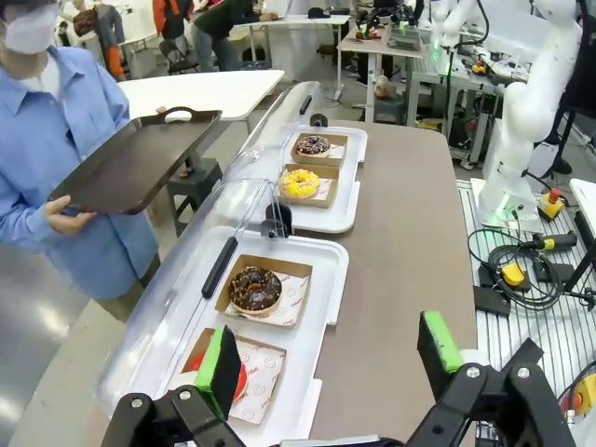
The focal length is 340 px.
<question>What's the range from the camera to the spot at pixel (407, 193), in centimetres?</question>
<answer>79.7 cm</answer>
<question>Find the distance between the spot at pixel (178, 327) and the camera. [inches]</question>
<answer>13.4 in</answer>
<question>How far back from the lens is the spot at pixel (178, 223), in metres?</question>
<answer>1.921 m</answer>
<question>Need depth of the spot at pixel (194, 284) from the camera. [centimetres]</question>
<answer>38.2 cm</answer>
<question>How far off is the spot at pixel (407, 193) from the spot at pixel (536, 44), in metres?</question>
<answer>1.991 m</answer>
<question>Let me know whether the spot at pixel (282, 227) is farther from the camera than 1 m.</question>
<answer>No</answer>
